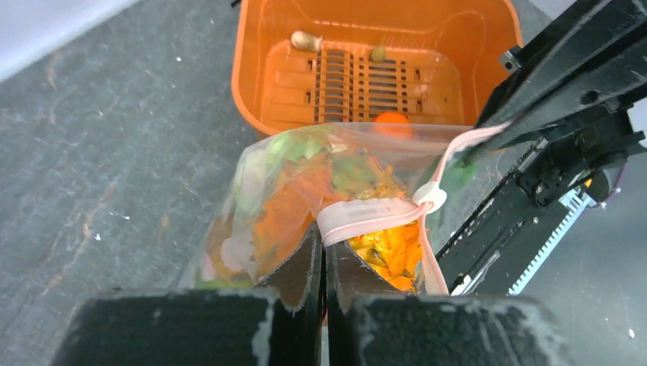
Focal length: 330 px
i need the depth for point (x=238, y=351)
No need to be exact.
0.03 m.
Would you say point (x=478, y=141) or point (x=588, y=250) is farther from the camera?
Point (x=588, y=250).
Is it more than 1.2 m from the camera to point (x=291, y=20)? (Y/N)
N.
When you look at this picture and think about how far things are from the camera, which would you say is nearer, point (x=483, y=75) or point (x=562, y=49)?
Point (x=562, y=49).
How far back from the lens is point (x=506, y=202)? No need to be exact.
0.56 m.
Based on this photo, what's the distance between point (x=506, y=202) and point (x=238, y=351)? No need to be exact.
0.62 m.
